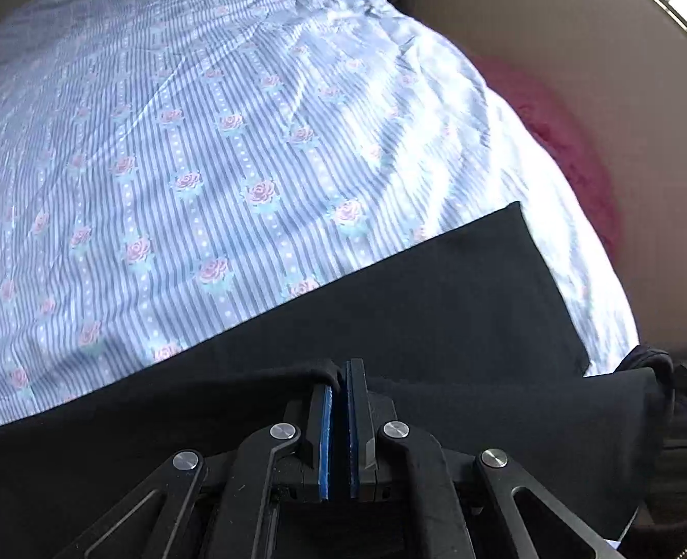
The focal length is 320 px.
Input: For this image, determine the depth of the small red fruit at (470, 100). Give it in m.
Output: no small red fruit in this image
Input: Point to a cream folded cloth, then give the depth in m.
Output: cream folded cloth not found
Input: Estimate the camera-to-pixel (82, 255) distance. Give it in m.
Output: about 0.185 m
